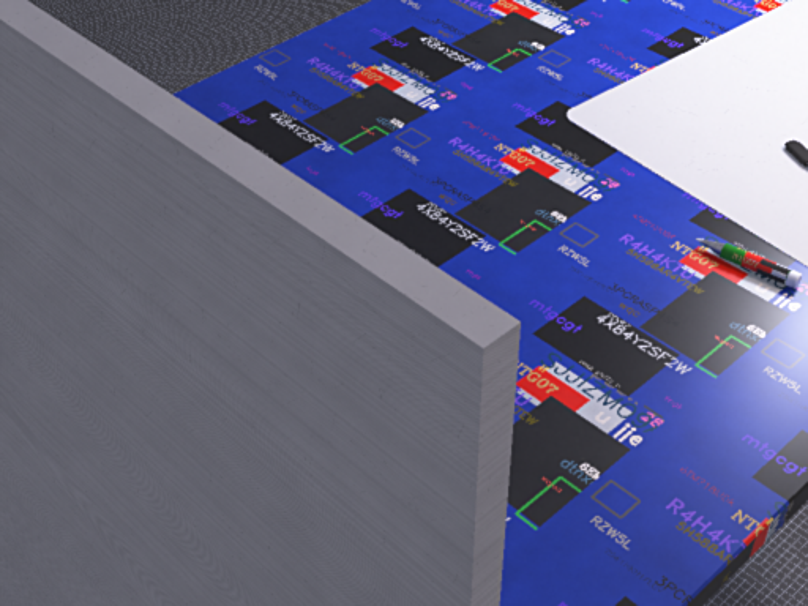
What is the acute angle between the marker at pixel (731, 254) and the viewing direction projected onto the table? 52 degrees
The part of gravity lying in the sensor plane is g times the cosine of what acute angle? 42 degrees
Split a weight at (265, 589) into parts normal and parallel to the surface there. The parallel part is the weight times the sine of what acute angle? 90 degrees
